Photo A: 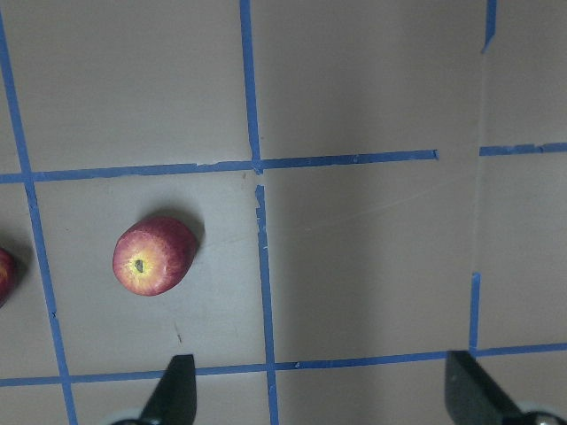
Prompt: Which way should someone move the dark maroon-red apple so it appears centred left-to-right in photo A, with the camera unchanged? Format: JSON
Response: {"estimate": "right"}

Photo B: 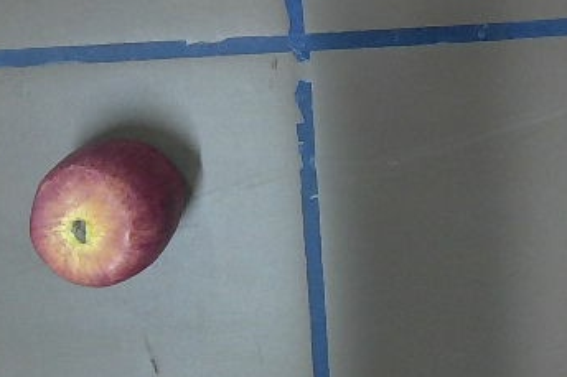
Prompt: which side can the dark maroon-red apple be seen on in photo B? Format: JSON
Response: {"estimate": "left"}

